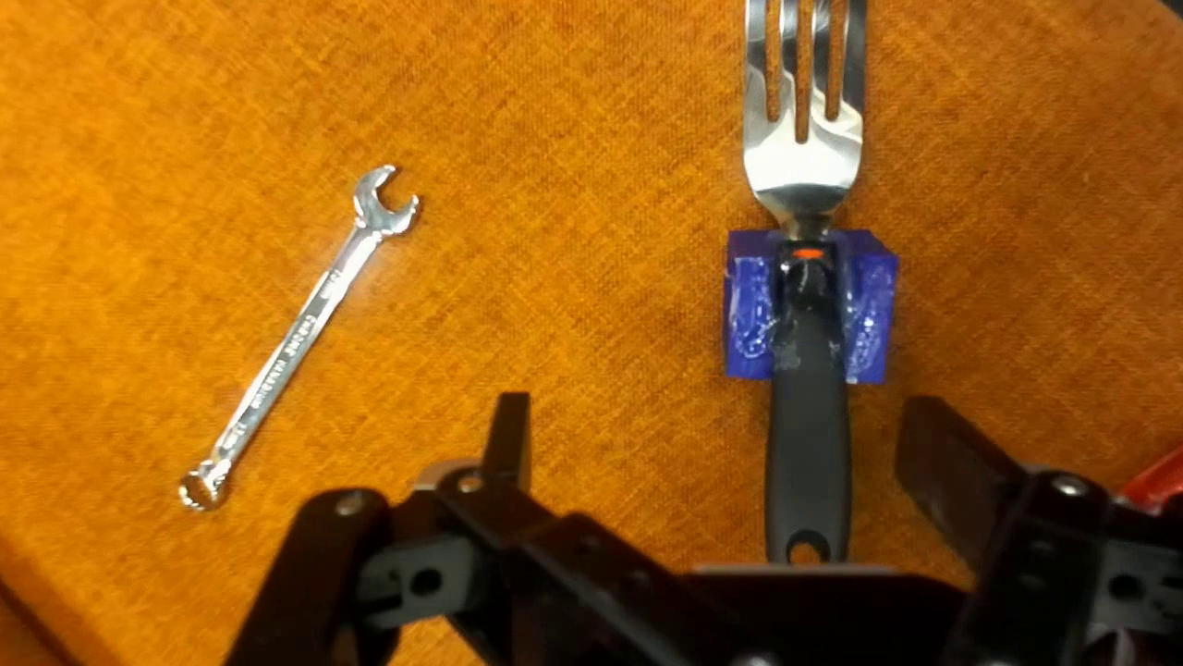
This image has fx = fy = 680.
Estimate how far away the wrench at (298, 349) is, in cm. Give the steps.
True span ≈ 15.3 cm
Opposite edges: (204, 509), (384, 204)
Span in the image = √((384 - 204)² + (509 - 204)²) = 354 px
Depth = focal length × true span / span in the image = 680 × 15.3 / 354 = 29.4 cm
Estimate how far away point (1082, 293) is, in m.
0.243
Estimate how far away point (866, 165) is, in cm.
24.9
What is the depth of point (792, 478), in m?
0.202
